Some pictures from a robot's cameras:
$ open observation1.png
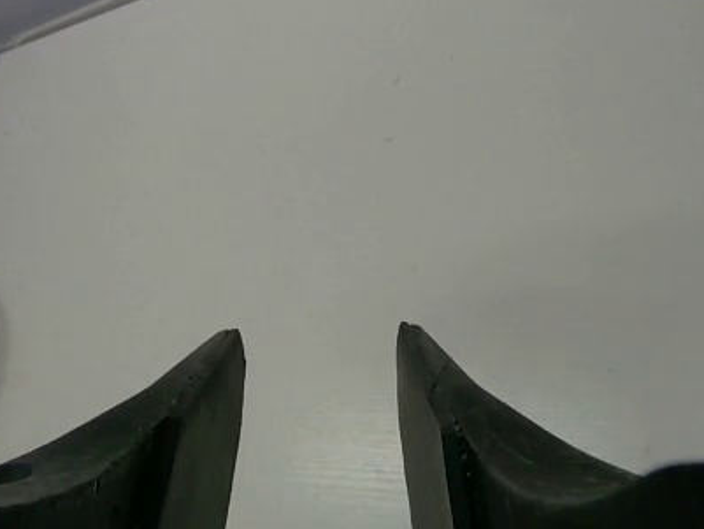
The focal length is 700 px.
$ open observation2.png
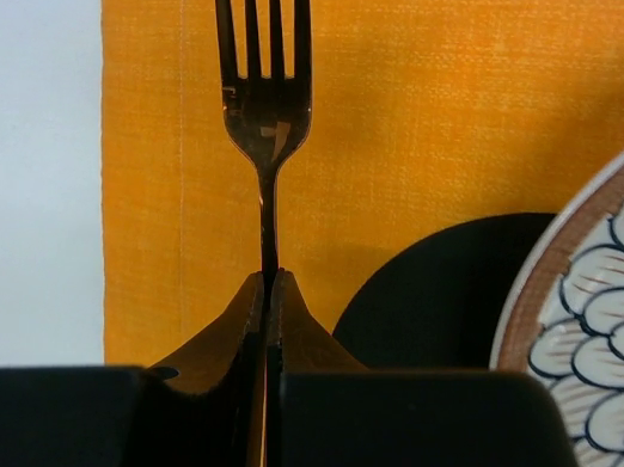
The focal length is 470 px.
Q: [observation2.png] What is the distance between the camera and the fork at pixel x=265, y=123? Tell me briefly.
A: The camera is 125 millimetres from the fork at pixel x=265, y=123.
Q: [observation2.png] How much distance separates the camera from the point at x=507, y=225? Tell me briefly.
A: That's 167 millimetres.
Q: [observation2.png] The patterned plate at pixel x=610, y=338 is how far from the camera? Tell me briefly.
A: The depth is 160 millimetres.
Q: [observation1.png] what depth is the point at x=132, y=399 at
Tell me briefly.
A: Around 101 millimetres.
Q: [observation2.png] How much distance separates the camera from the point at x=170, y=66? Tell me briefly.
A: 195 millimetres from the camera.
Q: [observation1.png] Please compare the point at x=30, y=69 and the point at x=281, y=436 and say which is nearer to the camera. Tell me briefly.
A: The point at x=281, y=436 is in front.
